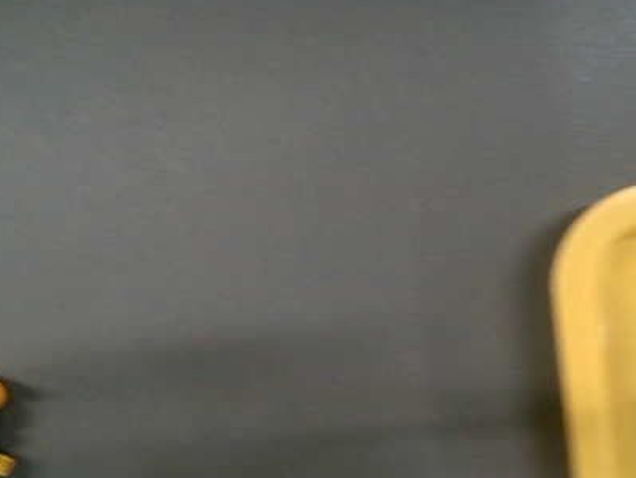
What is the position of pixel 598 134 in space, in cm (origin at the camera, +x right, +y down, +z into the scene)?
(11.6, -4.3, 25.7)

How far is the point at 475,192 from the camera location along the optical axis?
0.876ft

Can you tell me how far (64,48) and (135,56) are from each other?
3.6 centimetres

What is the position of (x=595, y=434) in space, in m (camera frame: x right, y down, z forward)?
(0.111, 0.078, 0.238)

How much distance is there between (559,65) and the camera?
10.12 inches

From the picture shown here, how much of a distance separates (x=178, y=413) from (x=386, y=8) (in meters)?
0.212

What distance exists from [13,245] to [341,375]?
0.176 m

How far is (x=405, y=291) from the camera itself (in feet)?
0.905

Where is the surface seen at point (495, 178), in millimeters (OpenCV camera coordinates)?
(76, -25, 265)

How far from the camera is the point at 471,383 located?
0.274 m

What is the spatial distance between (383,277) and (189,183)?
99 millimetres

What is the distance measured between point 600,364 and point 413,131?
12.3cm

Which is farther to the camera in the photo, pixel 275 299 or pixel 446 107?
pixel 275 299

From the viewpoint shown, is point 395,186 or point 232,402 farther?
point 232,402

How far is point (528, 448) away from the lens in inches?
10.74

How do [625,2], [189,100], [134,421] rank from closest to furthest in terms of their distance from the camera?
1. [625,2]
2. [189,100]
3. [134,421]

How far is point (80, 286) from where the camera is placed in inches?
11.94

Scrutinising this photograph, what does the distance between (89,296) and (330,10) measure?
17.6 centimetres

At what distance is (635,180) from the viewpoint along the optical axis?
0.839 feet

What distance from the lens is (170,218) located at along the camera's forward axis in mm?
292

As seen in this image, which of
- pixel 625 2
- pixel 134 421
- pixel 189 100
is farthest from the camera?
pixel 134 421

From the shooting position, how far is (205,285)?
0.292 m

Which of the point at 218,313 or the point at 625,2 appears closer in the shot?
the point at 625,2
